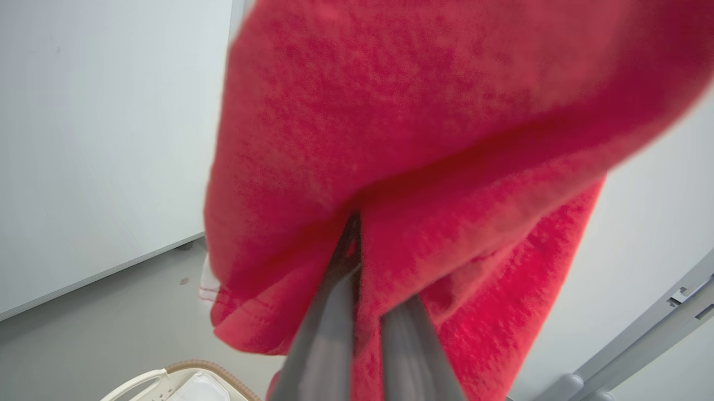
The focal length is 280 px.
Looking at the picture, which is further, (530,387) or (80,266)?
(530,387)

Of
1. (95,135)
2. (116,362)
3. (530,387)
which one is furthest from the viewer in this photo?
(530,387)

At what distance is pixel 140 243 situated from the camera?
0.62 metres

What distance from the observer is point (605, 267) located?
18.73 inches

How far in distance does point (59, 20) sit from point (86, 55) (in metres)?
0.05

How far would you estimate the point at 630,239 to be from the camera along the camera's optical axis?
44.8cm

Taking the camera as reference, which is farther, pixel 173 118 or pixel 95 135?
pixel 173 118

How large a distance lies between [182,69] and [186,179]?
249 mm

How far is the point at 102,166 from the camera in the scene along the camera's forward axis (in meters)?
0.47

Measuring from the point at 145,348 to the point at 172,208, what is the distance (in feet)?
1.00

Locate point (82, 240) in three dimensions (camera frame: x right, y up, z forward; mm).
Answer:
(-530, -80, 506)

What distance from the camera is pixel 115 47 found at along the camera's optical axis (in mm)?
405

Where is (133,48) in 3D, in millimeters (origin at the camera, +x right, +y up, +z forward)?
(-360, 245, 425)

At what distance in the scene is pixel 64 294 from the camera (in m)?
0.57

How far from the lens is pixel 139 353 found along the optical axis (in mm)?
528

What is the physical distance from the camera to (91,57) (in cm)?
38.6

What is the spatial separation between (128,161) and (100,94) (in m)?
0.13

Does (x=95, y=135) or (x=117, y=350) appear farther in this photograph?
(x=117, y=350)

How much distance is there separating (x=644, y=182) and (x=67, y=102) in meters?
0.91

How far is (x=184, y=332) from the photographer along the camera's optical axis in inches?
23.37

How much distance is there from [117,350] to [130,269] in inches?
8.73

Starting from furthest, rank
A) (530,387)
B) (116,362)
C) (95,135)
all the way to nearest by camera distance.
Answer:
(530,387), (116,362), (95,135)

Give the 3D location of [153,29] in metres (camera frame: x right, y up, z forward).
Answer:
(-0.335, 0.281, 0.434)
